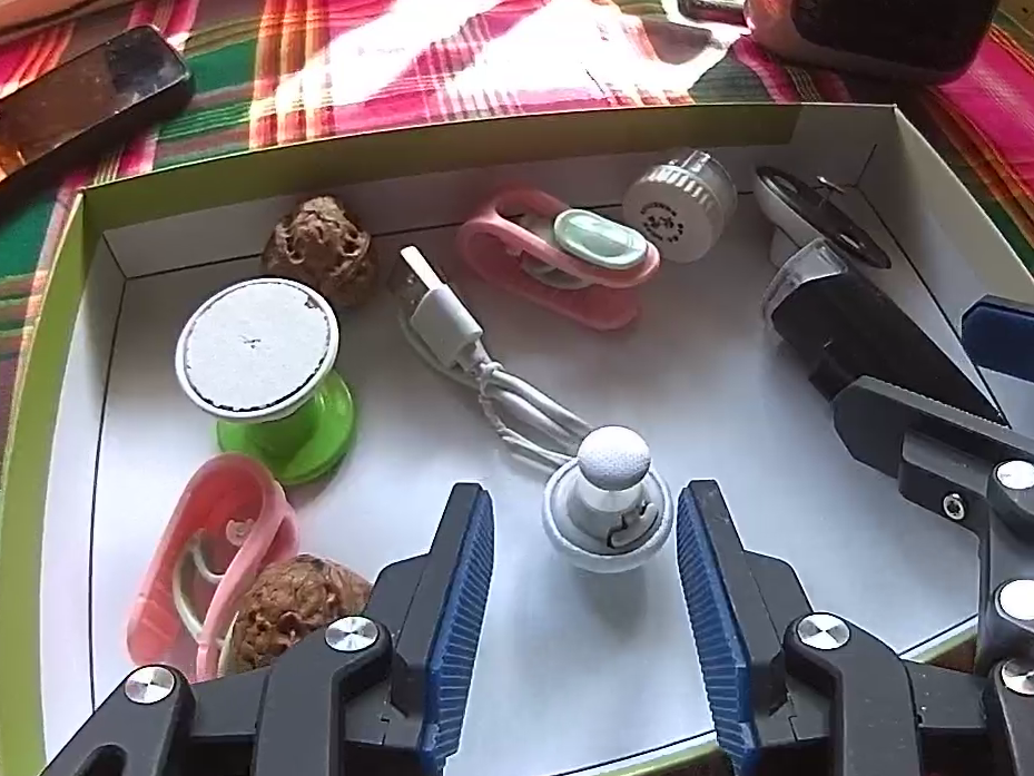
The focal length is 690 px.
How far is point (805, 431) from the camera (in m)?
0.16
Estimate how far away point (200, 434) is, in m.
0.14
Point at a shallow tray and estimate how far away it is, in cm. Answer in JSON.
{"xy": [60, 418], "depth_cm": 11.7}
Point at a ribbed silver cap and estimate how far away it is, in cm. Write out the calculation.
Pixel: (678, 200)
Endpoints: (648, 170), (720, 236)
Span in the image = √((720 - 648)² + (236 - 170)²) = 98 px
Real span ≈ 2.5 cm
Distance = focal length × real span / span in the image = 690 × 2.5 / 98 = 17.6 cm
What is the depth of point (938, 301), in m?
0.19
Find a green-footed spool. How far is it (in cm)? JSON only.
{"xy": [266, 367], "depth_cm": 11.8}
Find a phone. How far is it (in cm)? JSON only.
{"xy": [16, 156], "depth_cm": 17.8}
